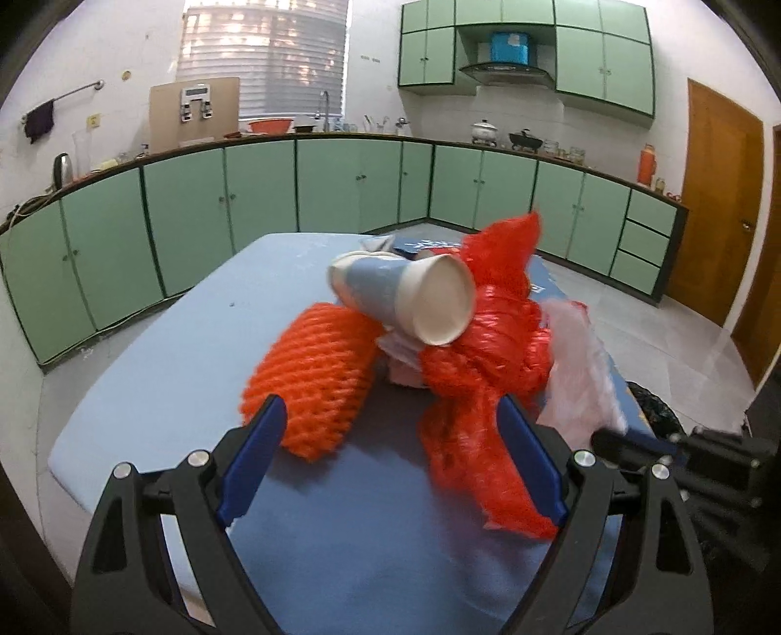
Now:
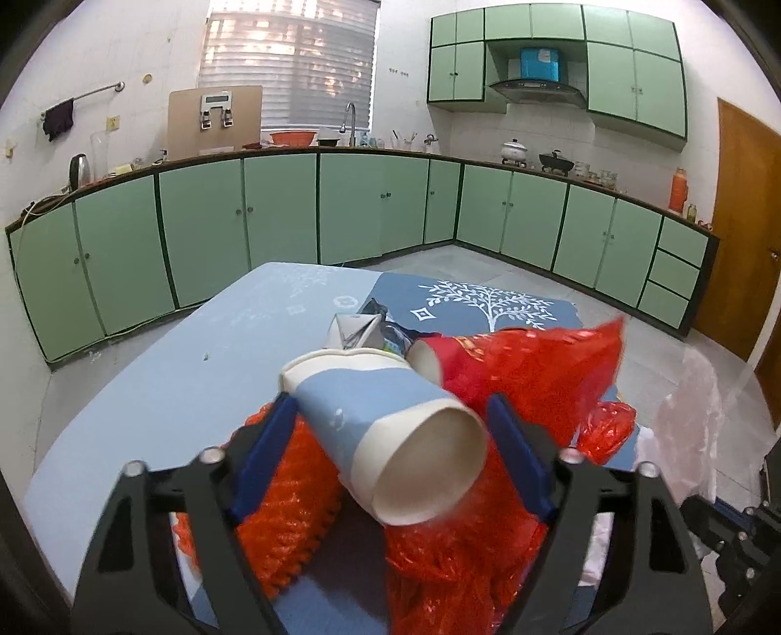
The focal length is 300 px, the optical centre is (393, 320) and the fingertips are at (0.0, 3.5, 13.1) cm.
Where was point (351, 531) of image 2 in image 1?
[381, 407]
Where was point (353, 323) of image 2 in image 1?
[375, 242]
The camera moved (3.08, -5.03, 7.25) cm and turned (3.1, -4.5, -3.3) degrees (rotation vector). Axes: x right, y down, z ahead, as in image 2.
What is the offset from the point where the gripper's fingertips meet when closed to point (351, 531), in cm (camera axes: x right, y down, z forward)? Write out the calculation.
In image 1: (381, 407)
Lens distortion: too large to triangulate
Estimated depth ≈ 14.7 cm
Right of the camera ≈ -2.5 cm
Down from the camera ≈ 12.7 cm
From the fingertips = (right, down, depth) − fingertips = (-2.5, 12.7, 14.7) − (0.0, 3.5, 13.1) = (-2.5, 9.2, 1.6) cm
Between the fingers? no
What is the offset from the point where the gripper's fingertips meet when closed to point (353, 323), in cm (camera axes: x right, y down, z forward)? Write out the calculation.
In image 1: (375, 242)
Lens distortion: small
With the camera's turn undone = (375, 242) rotated by (-3.1, 4.5, 3.3) degrees = (403, 259)
Shift in y = 259 − 323 = -64 px
Pixels from centre = 259 − 320 = -61 px
Depth = (focal length × move down − pixels from centre × move ahead) ÷ shift = (300 × (-5.03) − (-61) × 7.25) ÷ (-64) = (-1509 − (-442.25)) ÷ (-64) = -1066.75 ÷ (-64) = 16.7 cm
Right of the camera = (x − centre x) × depth ÷ focal length = (353 − 393) × 16.7 ÷ 300 = -2.2 cm
Down from the camera = (y − centre y) × depth ÷ focal length = (323 − 320) × 16.7 ÷ 300 = 0.2 cm
From the fingertips = (right, down, depth) − fingertips = (-2.2, 0.2, 16.7) − (0.0, 3.5, 13.1) = (-2.2, -3.3, 3.6) cm
Between the fingers? no
